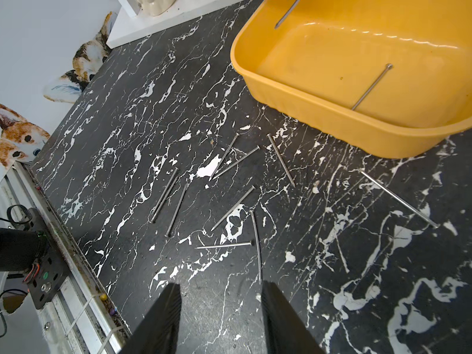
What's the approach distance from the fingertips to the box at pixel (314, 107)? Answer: 5.6 inches
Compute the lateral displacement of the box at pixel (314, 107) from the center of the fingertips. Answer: 3.6 inches to the right
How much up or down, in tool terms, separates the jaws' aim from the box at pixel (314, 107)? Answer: 2.3 inches up
